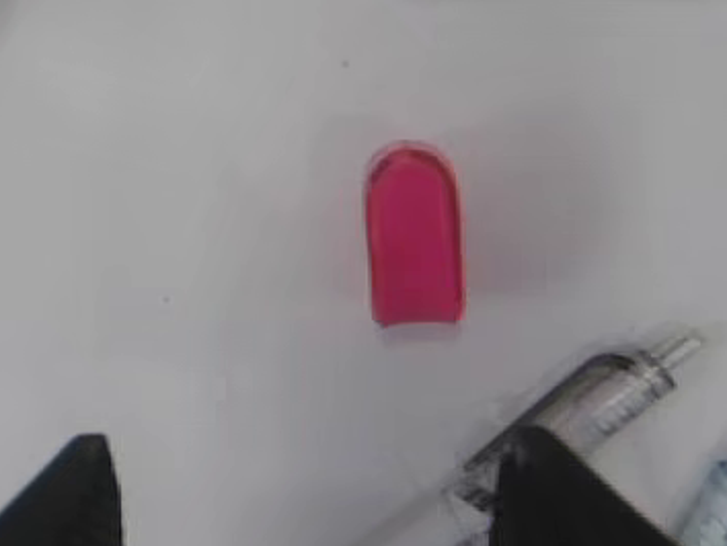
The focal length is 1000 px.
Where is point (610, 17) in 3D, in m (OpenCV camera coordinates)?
(0.056, -0.058, 0.231)

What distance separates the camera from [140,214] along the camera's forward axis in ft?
0.78

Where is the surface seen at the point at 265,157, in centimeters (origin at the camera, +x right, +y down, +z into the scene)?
(-2.3, -2.7, 23.7)

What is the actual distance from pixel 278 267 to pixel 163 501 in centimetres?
6.3

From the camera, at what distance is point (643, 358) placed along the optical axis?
22.7cm

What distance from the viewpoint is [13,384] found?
9.55 inches

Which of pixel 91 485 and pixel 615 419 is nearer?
pixel 91 485

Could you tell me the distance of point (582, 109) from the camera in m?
0.23

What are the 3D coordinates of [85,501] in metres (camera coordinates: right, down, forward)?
(-0.028, 0.023, 0.100)

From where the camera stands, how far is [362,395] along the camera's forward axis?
0.24 meters

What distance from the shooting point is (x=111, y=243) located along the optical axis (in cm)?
24.0

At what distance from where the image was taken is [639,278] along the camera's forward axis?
0.765 ft

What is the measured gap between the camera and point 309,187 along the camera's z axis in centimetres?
23.6

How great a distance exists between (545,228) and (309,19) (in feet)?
0.24

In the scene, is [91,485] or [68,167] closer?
[91,485]

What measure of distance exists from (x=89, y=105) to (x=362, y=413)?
0.10 meters

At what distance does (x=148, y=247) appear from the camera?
239mm

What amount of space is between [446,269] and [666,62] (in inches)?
2.92

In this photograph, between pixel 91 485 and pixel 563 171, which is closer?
pixel 91 485

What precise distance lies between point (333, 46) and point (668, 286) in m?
0.09

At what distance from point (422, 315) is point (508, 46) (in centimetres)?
6.8
